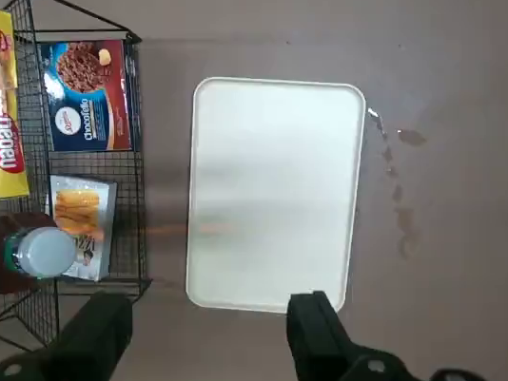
(1) Not the length, the width: how wide is the cream-white tray at (273, 190) in centimeters?
Solution: 27.4
(2) Check which of the tea bottle at (2, 253) and the cream-white tray at (273, 190) is farther from the camera.
Solution: cream-white tray
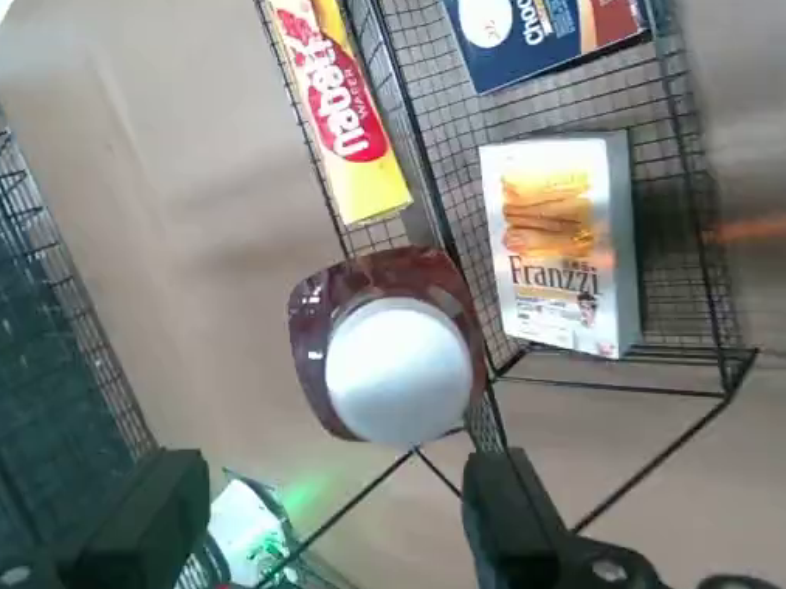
(3) Not the length, the width: how wide is the white-and-orange packet at (560, 245) in centimeters?
Solution: 10.3
(4) Check which of the white-and-orange packet at (560, 245) and the yellow-and-red packet at (323, 90) is farther from the camera.
Solution: white-and-orange packet
